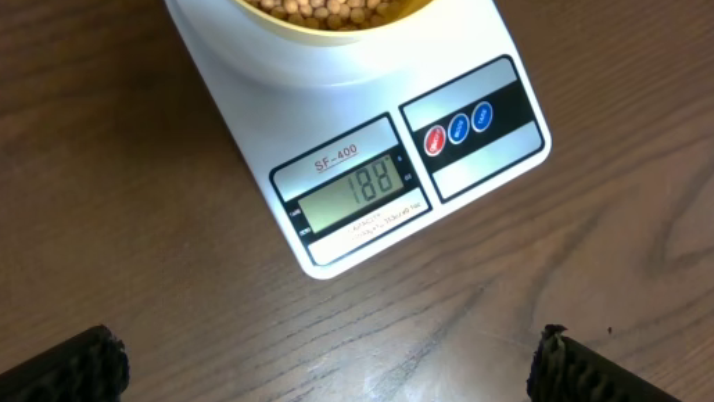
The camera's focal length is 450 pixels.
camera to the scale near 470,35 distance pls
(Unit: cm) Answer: 23.5 cm
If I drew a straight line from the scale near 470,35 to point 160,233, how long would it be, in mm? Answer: 189 mm
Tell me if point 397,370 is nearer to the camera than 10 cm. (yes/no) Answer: No
